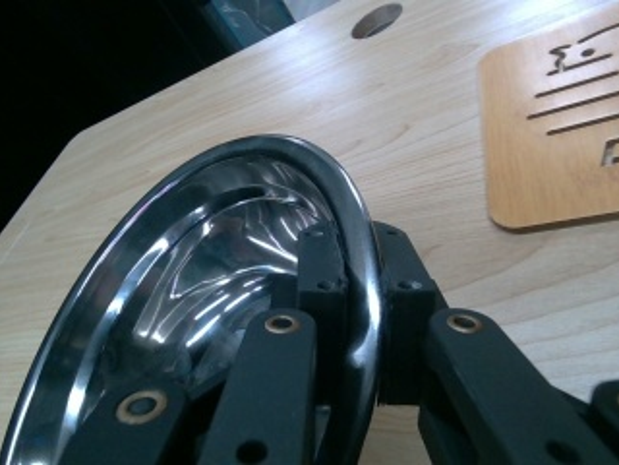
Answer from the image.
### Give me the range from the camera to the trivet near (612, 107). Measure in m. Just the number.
0.190

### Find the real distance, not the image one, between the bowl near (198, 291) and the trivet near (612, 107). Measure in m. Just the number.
0.201

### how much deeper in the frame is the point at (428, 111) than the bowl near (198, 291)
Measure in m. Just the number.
0.097

